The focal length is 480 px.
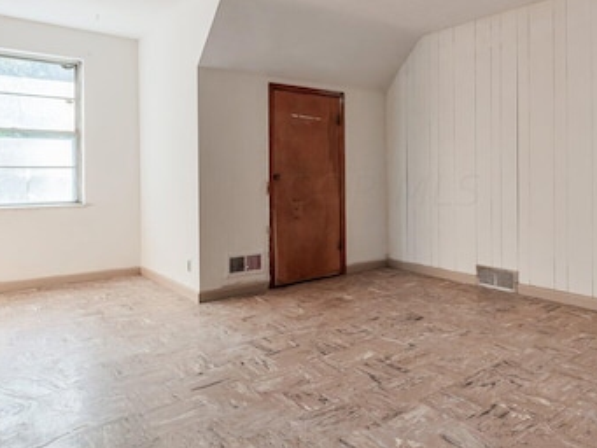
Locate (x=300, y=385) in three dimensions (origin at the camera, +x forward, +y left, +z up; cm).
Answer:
(262, -3, -84)

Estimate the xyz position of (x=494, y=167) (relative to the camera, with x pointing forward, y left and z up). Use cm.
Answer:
(424, -183, 53)

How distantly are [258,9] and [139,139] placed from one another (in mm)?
2283

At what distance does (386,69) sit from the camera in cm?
506

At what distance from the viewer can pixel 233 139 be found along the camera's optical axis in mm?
4437

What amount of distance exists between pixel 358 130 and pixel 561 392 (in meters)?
3.56

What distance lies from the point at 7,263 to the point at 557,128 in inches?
201

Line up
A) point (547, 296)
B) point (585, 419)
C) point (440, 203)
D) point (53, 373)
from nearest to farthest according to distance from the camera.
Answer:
1. point (585, 419)
2. point (53, 373)
3. point (547, 296)
4. point (440, 203)

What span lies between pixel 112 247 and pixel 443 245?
11.4 feet

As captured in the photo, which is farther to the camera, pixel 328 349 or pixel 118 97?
pixel 118 97

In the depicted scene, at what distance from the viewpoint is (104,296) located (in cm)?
471

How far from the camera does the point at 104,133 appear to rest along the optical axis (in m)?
5.32

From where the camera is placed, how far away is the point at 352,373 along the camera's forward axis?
8.95 ft

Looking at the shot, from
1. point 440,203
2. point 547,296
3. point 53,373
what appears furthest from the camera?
point 440,203

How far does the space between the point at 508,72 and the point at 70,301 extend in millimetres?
4340

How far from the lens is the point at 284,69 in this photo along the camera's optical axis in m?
4.58

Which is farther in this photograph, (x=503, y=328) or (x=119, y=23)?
(x=119, y=23)

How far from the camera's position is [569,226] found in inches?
145

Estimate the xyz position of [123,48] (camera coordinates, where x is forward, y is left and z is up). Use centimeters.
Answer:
(535, 183, 189)

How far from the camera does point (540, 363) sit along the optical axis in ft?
8.82

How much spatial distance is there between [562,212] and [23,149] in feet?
16.5

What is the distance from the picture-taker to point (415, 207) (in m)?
5.14

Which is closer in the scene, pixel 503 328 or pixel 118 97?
pixel 503 328
